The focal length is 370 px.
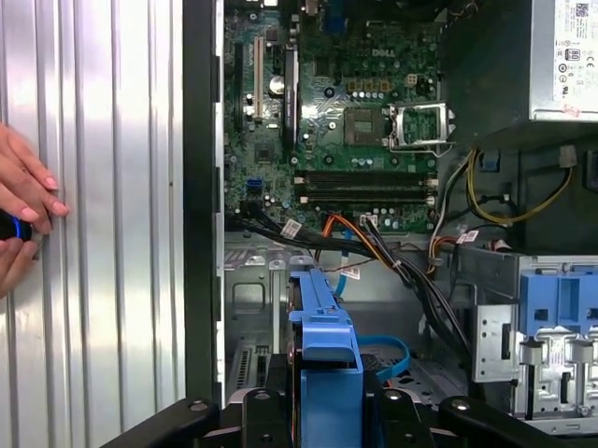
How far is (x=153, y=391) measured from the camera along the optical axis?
1.398ft

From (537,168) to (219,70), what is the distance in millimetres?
362

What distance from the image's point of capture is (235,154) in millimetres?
404

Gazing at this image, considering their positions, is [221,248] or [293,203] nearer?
[221,248]

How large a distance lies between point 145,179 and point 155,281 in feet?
0.38

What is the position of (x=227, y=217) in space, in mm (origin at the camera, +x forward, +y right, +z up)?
(389, -73, 11)

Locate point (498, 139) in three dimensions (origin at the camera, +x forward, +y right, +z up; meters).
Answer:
(0.358, 0.196, 0.086)

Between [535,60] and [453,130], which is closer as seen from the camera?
[535,60]

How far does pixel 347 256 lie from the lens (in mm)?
377

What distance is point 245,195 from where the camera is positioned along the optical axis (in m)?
0.40

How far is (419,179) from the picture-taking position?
41.6 centimetres

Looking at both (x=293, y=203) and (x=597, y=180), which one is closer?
(x=597, y=180)

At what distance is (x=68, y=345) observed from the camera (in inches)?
16.42

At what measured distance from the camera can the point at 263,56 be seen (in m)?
0.40

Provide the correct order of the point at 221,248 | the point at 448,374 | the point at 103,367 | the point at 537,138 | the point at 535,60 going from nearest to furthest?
the point at 221,248 < the point at 535,60 < the point at 537,138 < the point at 448,374 < the point at 103,367

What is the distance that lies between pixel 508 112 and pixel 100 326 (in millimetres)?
466

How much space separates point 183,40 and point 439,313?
0.30m

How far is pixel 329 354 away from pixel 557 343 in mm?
256

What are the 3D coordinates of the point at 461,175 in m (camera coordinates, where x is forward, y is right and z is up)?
(0.417, 0.186, 0.060)

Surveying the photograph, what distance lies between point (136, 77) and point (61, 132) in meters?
0.10

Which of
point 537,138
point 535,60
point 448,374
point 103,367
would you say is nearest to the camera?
point 535,60

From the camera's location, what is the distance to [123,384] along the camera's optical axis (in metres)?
0.42

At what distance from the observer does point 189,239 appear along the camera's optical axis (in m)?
0.25
